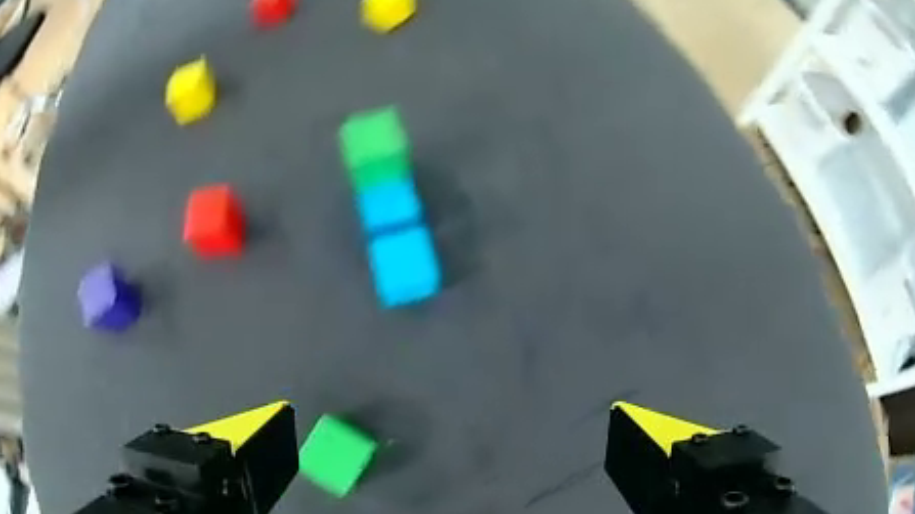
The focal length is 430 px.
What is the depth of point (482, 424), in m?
0.227
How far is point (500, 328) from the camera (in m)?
0.251
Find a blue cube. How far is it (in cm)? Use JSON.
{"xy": [406, 271], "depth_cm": 22.9}
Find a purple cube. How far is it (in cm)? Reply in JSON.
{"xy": [111, 302], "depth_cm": 19.9}
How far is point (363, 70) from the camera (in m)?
0.327
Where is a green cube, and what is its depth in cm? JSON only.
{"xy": [338, 451], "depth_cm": 18.7}
